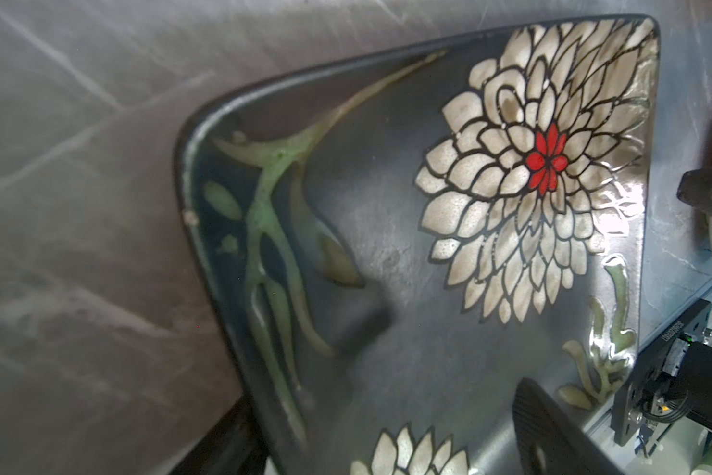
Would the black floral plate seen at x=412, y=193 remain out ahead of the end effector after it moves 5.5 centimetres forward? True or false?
False
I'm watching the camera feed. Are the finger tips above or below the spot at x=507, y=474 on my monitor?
In the photo, the finger tips are above the spot at x=507, y=474.
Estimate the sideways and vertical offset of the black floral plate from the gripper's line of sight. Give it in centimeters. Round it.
Relative to where the gripper currently aims, the black floral plate lies 1 centimetre right and 5 centimetres up.
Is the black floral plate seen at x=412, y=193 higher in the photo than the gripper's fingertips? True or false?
True.
